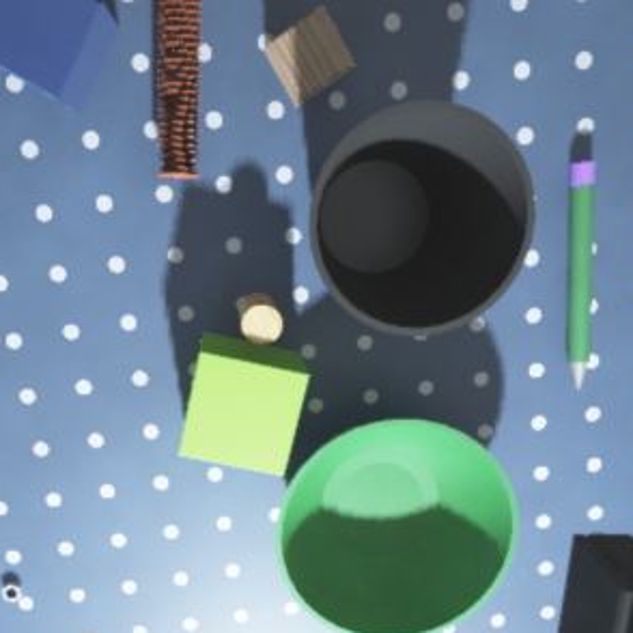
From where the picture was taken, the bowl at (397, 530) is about 39 cm away.
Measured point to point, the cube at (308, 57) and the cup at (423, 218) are 9 cm apart.
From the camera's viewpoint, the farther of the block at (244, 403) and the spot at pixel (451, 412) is the spot at pixel (451, 412).
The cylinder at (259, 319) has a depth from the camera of 32 cm.
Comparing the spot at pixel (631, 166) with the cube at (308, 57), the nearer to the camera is the cube at (308, 57).
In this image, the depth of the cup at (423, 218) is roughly 36 cm.
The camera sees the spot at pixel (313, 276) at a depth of 36 cm.
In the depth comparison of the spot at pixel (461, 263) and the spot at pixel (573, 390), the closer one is the spot at pixel (461, 263).
